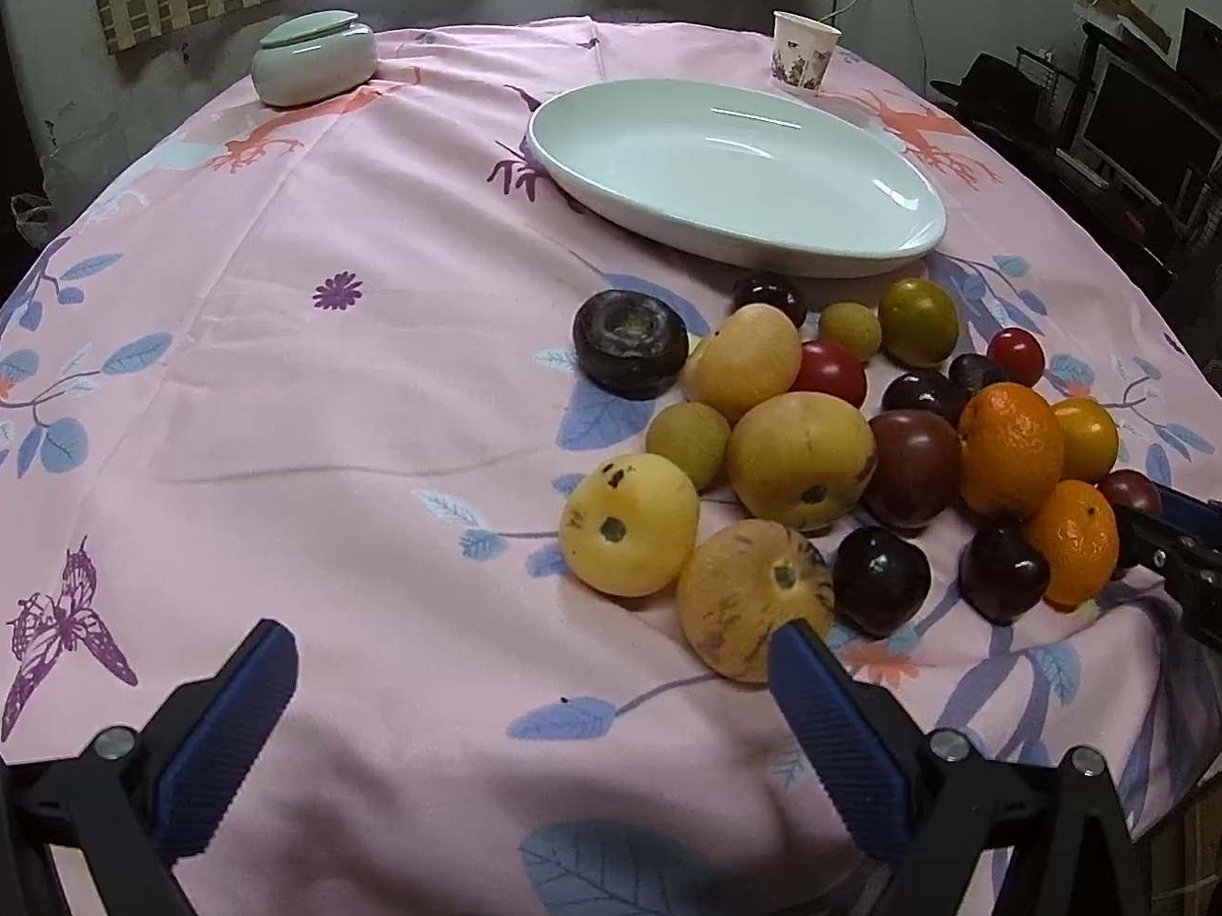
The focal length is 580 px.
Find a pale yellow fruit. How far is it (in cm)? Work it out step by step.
Pixel: (631, 516)
Endpoints: (593, 588), (667, 459)
Size in pixels = sqrt((667 - 593)^2 + (588 - 459)^2) = 149 px
Real size: about 3.9 cm
Distance = focal length * real size / size in pixels = 580 * 3.9 / 149 = 15.2 cm
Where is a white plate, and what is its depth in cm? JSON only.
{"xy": [719, 173], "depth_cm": 31.5}
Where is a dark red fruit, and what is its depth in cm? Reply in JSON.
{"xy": [1016, 351], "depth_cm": 19.2}
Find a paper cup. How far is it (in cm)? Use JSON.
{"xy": [802, 41], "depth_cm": 41.0}
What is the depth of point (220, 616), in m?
0.152
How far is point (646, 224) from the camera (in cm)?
24.0
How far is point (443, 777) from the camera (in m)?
0.119
